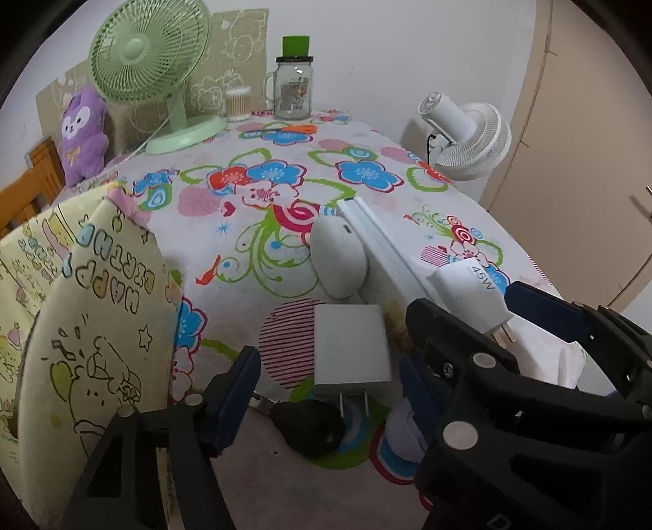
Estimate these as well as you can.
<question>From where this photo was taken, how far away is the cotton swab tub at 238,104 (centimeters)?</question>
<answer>The depth is 39.5 cm.</answer>
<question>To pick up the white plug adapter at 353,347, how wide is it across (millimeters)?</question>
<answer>It measures about 38 mm.</answer>
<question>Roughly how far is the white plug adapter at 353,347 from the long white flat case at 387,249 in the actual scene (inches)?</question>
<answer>Around 2.3 in.</answer>
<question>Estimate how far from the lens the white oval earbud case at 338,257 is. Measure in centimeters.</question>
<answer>The white oval earbud case at 338,257 sits about 14.2 cm away.</answer>
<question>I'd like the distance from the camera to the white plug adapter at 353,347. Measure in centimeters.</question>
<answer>It's 12.3 cm away.</answer>
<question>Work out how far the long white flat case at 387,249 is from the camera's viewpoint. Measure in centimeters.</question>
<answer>About 14.2 cm from the camera.</answer>
